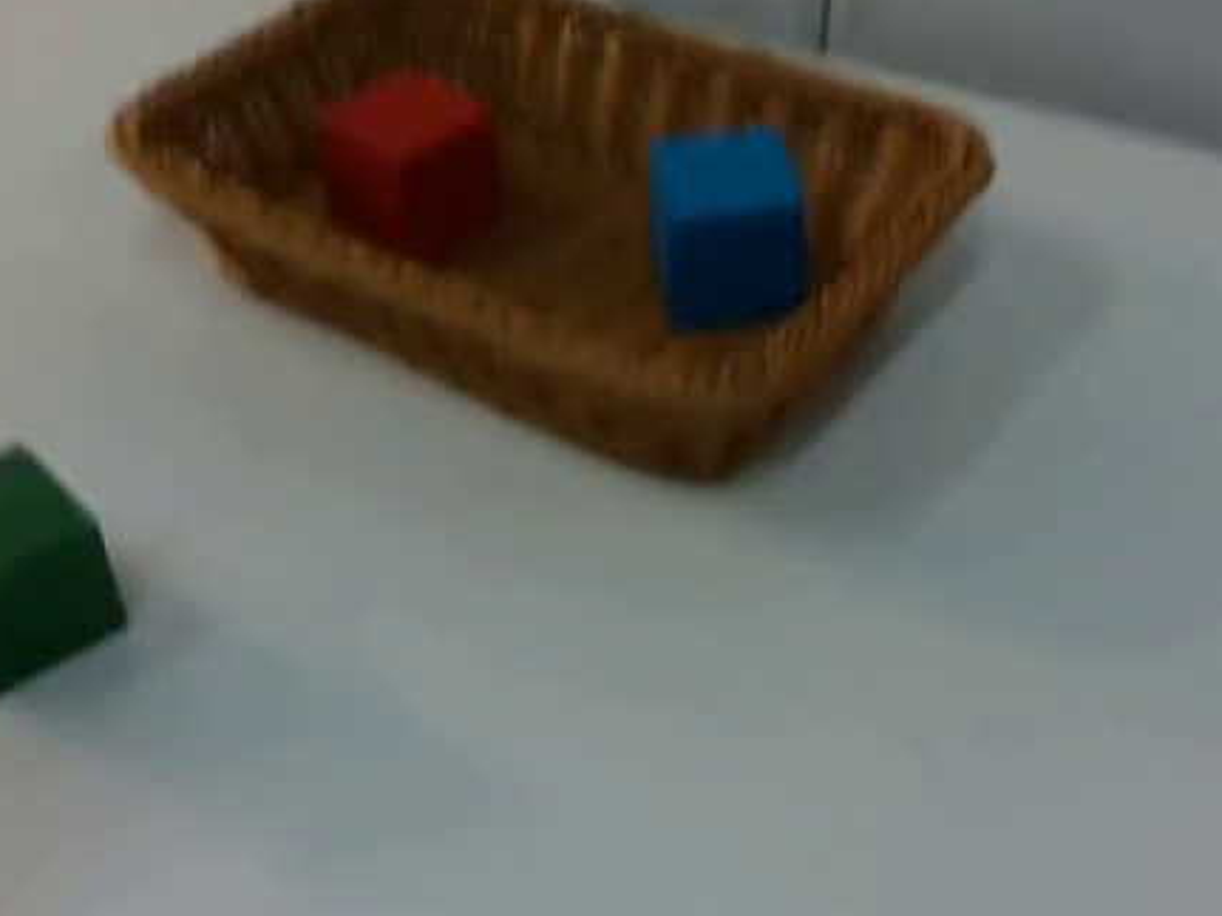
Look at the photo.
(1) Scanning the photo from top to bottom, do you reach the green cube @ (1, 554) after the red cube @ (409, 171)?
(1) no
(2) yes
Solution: 2
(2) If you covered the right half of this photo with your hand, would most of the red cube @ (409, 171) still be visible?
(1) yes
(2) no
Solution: 1
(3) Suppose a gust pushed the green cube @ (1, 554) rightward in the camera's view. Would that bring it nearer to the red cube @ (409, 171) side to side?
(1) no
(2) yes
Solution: 2
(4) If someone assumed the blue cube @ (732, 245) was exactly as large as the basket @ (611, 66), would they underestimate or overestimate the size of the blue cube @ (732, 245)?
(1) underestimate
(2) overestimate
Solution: 2
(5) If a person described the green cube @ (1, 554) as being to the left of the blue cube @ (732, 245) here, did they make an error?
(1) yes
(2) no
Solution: 2
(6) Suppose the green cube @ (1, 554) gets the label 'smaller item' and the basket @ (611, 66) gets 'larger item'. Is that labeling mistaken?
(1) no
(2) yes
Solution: 1
